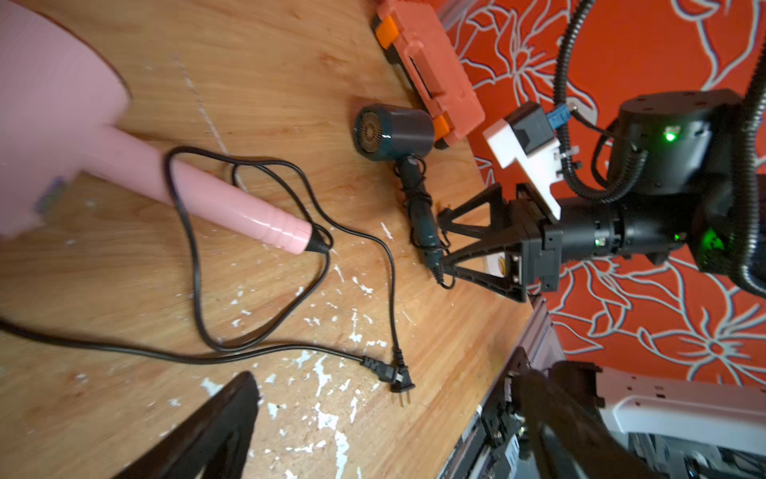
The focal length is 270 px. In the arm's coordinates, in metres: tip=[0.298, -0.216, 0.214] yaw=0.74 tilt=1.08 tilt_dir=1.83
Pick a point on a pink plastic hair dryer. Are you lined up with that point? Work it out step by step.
Pink plastic hair dryer: pixel (70, 113)
Going straight down, the gripper lands at: (237, 372)
Offset right in the picture ≈ -0.132 m
Offset up in the picture ≈ 0.125 m
Picture right, in the arm's axes = (cos(yaw), sin(yaw)) = (cos(0.74), sin(0.74)) = (0.738, 0.674)
Picture up, in the arm's axes = (-sin(yaw), cos(yaw)) = (-0.674, 0.738)
Move = offset right × picture right + offset up × picture up = -0.132 × (0.738, 0.674) + 0.125 × (-0.674, 0.738) = (-0.182, 0.003) m
Goal = tip + move = (0.298, -0.216) + (-0.182, 0.003) = (0.116, -0.213) m
Length of the move = √((-0.182)² + 0.003²) = 0.182 m
Lined up (within 0.02 m)? 0.182 ≥ 0.02, so no
